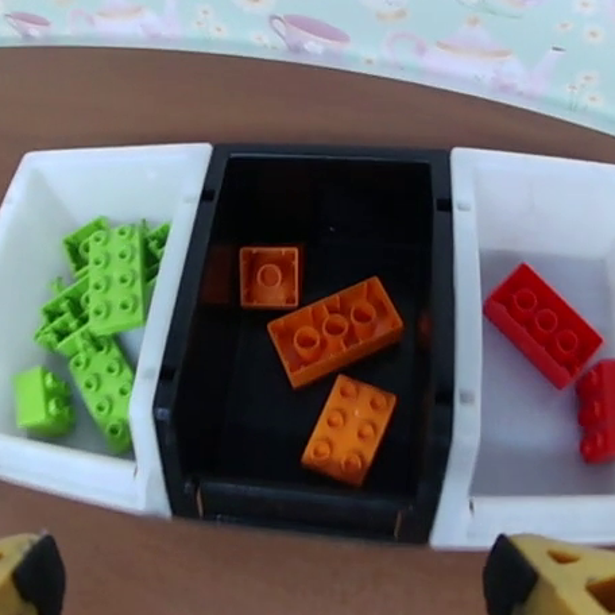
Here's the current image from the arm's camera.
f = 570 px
Tell me which is wider in reality: the black plastic bin at (366, 213) or the orange brick at (358, 409). -> The black plastic bin
Relative position in the image: is the black plastic bin at (366, 213) right or left of the green lego at (43, 409)? -> Right
The orange brick at (358, 409) stays where it is. Does the green lego at (43, 409) need to be moved left or right to reach it? -> Right
